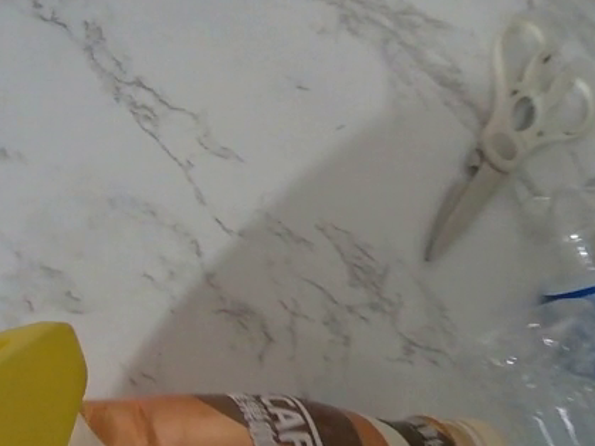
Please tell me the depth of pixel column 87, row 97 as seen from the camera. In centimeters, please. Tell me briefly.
The z-distance from the camera to pixel column 87, row 97 is 21.1 centimeters.
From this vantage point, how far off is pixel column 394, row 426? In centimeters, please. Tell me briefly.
Looking through the camera, pixel column 394, row 426 is about 18.5 centimeters away.
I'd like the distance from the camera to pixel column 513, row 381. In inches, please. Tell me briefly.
The camera sees pixel column 513, row 381 at a depth of 9.9 inches.
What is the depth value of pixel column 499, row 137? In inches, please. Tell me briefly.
Pixel column 499, row 137 sits 11.4 inches from the camera.
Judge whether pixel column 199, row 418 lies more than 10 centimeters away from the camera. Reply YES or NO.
YES
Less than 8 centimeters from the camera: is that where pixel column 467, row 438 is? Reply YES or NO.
NO
